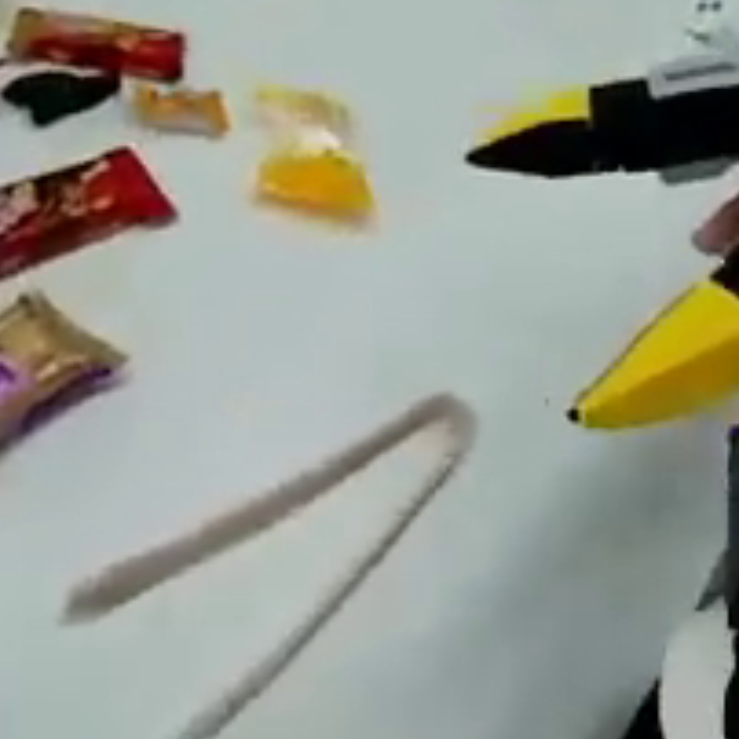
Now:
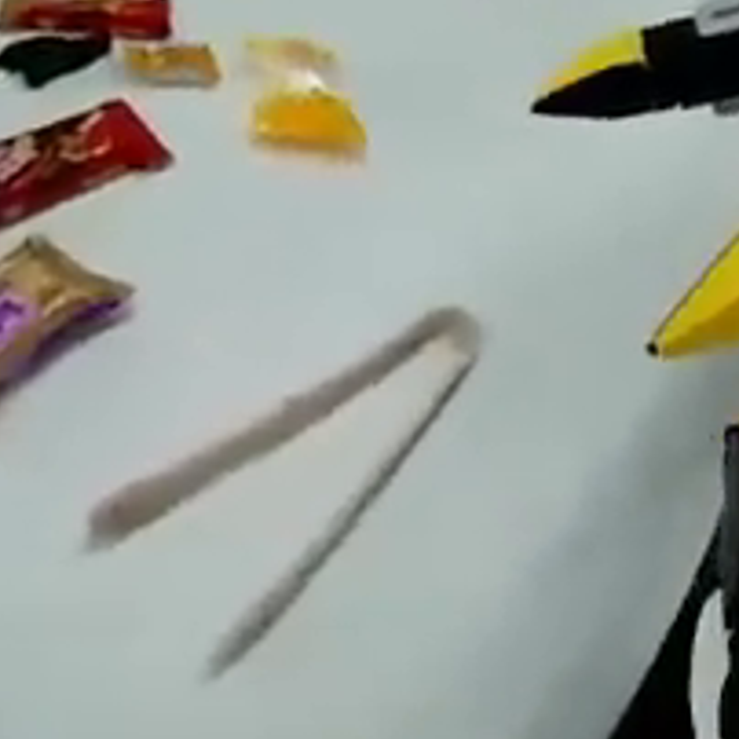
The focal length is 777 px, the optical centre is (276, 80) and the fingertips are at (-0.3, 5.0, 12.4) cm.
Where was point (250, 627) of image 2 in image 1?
[221, 710]
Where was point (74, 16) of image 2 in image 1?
[87, 50]
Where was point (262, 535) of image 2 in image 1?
[235, 625]
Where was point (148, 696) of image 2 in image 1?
out of view
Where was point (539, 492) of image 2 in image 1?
[514, 588]
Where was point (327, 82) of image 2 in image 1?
[340, 141]
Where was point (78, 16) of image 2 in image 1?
[91, 50]
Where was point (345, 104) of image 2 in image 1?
[357, 166]
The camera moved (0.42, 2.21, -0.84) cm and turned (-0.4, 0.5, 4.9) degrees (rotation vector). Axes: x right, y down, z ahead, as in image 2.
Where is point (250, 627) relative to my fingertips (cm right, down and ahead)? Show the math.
Match in image 1: (221, 710)
Lens distortion: too large to triangulate
Depth ≈ 15.6 cm
Right of the camera ≈ -0.6 cm
Down from the camera ≈ 13.4 cm
Offset = (right, down, depth) - fingertips = (-0.6, 13.4, 15.6) - (-0.3, 5.0, 12.4) = (-0.3, 8.4, 3.2) cm
If I closed now, would that point be between the fingertips? no
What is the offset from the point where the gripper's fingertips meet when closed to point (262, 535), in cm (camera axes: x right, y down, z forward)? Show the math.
Match in image 1: (235, 625)
Lens distortion: too large to triangulate
Depth ≈ 17.9 cm
Right of the camera ≈ -0.4 cm
Down from the camera ≈ 11.9 cm
Offset = (right, down, depth) - fingertips = (-0.4, 11.9, 17.9) - (-0.3, 5.0, 12.4) = (-0.1, 6.9, 5.5) cm
If I closed now, would that point be between the fingertips? no
